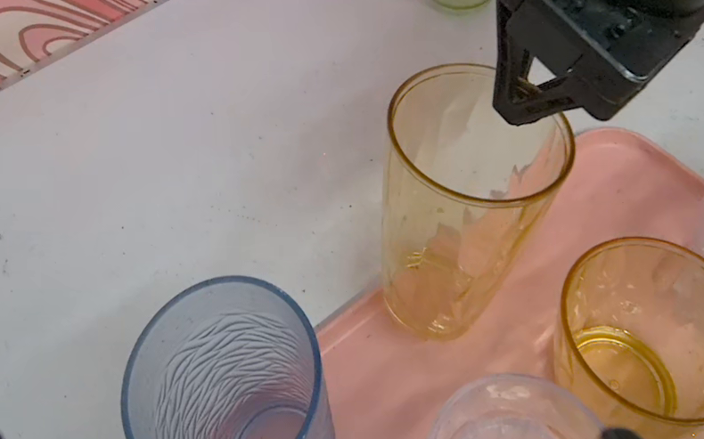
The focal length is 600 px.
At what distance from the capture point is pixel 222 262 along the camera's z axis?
17.25 inches

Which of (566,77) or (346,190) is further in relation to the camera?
(346,190)

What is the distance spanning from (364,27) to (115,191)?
0.863 ft

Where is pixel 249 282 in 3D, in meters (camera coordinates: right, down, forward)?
(-0.046, 0.025, 0.267)

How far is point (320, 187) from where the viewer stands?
0.46 metres

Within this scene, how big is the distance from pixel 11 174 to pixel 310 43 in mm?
288

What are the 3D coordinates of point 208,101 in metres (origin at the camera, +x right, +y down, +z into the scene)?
(-0.130, -0.100, 0.519)

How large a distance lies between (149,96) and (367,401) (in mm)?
321

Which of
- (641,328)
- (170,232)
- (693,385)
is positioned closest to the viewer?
(693,385)

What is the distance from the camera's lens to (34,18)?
567mm

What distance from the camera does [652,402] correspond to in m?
0.37

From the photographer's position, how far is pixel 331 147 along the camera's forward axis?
1.583 feet

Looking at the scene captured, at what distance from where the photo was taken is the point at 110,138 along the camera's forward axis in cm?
50.9

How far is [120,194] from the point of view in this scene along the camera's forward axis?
18.76 inches

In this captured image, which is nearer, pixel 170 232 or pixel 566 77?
pixel 566 77

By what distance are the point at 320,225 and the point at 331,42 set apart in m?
0.18

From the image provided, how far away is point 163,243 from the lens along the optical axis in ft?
1.48

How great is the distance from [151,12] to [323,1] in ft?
0.60

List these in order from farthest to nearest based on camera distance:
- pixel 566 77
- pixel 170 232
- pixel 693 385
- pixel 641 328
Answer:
pixel 170 232 > pixel 641 328 > pixel 693 385 > pixel 566 77

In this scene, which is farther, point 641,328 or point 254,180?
point 254,180

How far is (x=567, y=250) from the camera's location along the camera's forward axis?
0.42 metres

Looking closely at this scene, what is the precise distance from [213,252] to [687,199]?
33.2cm

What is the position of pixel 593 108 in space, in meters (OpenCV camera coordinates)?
(0.087, -0.039, 0.225)
